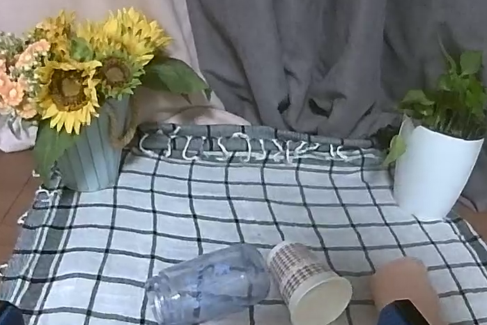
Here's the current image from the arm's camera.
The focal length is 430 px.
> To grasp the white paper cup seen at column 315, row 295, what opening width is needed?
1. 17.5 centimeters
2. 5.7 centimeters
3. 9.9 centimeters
2
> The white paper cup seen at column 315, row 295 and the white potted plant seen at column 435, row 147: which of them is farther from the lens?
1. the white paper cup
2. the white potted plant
2
